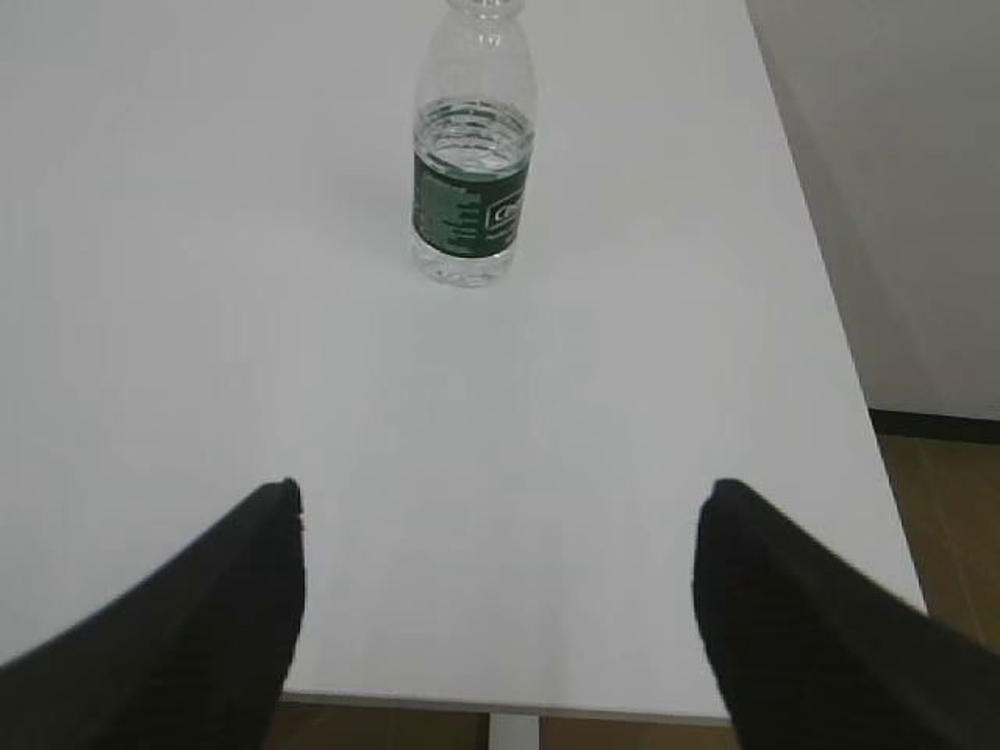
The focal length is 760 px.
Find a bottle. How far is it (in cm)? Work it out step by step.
Pixel: (477, 97)
Edge pixels: (414, 138), (531, 146)
Size in pixels = sqrt((531 - 414)^2 + (146 - 138)^2) = 117 px
Physical size: about 5.8 cm
Distance from the camera = focal length * physical size / size in pixels = 760 * 5.8 / 117 = 37.7 cm
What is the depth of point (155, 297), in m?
0.41
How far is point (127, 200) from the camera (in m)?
0.45
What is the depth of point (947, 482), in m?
1.35
